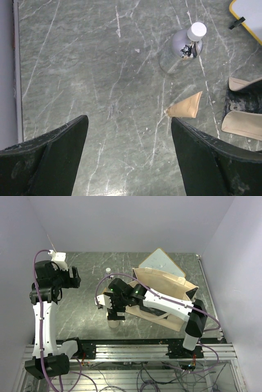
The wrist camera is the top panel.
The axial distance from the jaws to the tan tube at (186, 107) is 11.6 cm.
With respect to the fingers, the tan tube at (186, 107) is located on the right.
